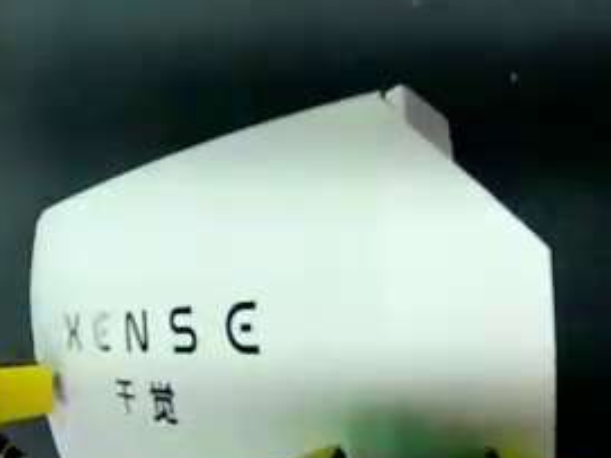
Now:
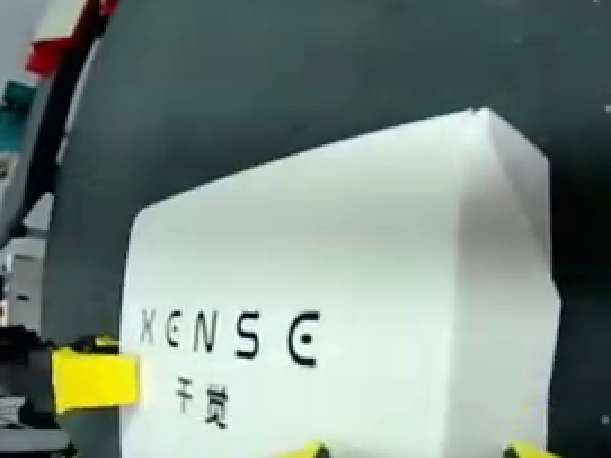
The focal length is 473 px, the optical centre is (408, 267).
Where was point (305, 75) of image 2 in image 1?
[194, 46]
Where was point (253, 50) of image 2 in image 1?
[134, 20]
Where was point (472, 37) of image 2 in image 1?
[373, 4]
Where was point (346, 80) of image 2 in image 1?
[239, 51]
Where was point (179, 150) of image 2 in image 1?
[67, 132]
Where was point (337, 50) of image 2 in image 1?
[226, 19]
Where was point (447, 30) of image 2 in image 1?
out of view
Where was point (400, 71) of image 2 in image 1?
[297, 41]
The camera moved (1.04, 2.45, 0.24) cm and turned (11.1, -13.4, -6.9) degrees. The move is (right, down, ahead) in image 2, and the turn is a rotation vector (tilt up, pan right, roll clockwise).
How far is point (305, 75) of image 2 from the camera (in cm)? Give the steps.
Match in image 1: (194, 46)
Lens distortion: too large to triangulate
Depth by eye ~ 22.1 cm
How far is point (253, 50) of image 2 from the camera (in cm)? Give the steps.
Match in image 1: (134, 20)
Lens distortion: too large to triangulate
Depth by eye ~ 25.8 cm
